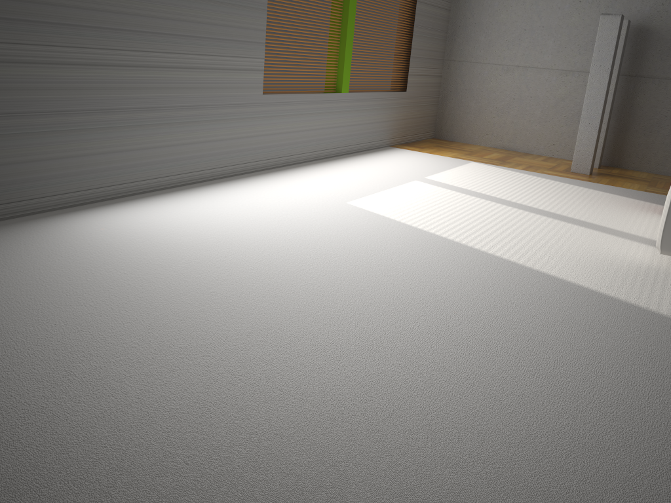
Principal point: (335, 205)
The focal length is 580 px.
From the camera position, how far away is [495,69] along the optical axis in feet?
25.1

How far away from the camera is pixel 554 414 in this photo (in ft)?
6.12

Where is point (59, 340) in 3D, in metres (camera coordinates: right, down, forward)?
(-0.98, 0.48, 2.05)

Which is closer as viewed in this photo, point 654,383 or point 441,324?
point 654,383

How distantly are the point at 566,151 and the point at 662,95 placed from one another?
1.22 meters

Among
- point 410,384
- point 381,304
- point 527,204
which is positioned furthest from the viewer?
point 527,204

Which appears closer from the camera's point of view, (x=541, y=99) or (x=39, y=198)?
(x=39, y=198)

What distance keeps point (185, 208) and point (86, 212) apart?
589mm

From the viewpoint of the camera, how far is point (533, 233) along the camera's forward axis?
3908mm

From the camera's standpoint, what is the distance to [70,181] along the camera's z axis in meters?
3.53

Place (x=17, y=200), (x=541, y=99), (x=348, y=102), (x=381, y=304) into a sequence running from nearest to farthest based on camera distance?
(x=381, y=304) → (x=17, y=200) → (x=348, y=102) → (x=541, y=99)

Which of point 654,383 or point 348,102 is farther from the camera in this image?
point 348,102

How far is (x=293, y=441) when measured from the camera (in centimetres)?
163

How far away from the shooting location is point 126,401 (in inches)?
68.5

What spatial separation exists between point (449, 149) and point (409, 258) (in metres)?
4.35

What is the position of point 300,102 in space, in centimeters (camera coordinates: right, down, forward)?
(-32, -95, 537)

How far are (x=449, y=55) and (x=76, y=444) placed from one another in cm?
730

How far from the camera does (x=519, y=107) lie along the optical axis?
756cm

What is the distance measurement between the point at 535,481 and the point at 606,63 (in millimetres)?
5539

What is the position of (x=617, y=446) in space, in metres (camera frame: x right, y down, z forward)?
(0.85, 0.72, 1.74)

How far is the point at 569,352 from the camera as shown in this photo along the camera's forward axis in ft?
7.51

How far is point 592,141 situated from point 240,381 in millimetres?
5513

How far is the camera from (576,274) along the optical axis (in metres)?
3.18
